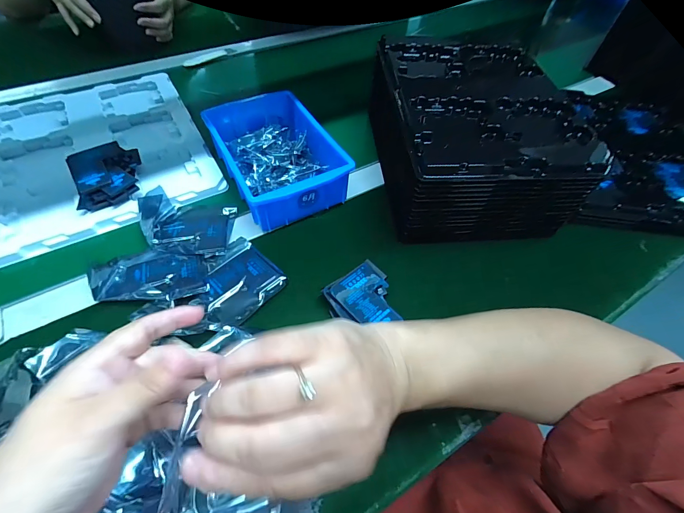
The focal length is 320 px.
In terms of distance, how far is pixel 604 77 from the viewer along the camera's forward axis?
667 mm

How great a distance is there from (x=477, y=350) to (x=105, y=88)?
69.5 centimetres

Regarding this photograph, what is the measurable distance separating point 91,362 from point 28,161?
454 mm

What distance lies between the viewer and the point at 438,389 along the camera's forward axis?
0.671ft

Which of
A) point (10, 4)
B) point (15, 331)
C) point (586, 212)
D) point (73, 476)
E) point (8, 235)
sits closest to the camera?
point (73, 476)

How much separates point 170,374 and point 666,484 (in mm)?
274

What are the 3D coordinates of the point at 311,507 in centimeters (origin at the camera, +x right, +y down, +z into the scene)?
(-2.3, 19.5, 24.9)

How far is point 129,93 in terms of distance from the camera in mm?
556

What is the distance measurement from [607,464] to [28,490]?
1.062 feet

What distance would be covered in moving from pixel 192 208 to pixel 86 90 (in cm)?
34.3

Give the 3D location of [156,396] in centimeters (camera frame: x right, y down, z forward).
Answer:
(-9.8, 7.3, 16.9)

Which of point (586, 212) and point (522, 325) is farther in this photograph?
point (586, 212)

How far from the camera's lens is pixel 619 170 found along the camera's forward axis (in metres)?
0.464

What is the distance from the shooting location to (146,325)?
0.207 metres

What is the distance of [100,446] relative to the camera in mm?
151

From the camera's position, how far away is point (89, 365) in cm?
17.2

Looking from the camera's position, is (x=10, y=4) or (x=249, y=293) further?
(x=10, y=4)

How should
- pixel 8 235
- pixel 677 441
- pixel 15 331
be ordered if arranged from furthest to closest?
pixel 8 235 > pixel 15 331 > pixel 677 441

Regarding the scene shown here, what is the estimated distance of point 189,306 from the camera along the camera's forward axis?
0.766 feet

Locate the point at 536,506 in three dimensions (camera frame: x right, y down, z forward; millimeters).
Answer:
(139, 179, 230)

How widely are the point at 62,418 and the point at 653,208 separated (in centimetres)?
60.5

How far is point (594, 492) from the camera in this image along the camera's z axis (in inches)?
8.17

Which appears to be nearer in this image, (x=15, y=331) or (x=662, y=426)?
(x=662, y=426)
